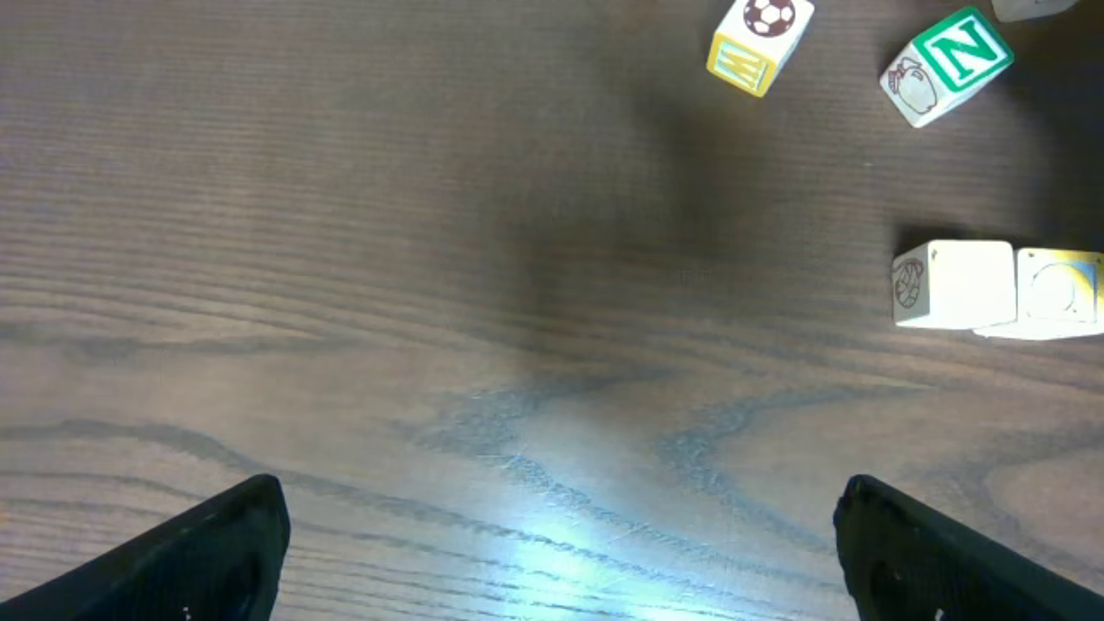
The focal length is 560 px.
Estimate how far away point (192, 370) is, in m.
0.271
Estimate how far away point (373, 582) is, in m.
0.247
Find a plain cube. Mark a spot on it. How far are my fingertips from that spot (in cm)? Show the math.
Where the fingertips would meet: at (550, 509), depth ≈ 9.5 cm
Plain cube: at (953, 275), depth ≈ 20.7 cm
Forward = object depth − fingertip depth = 20.7 − 9.5 = 11.2 cm
Right of the fingertips ≈ 14.9 cm
Down from the fingertips ≈ -4.7 cm
Total distance = √(forward² + right² + down²) = √(11.2² + 14.9² + (-4.7)²) = 19.2 cm
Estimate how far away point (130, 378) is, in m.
0.275
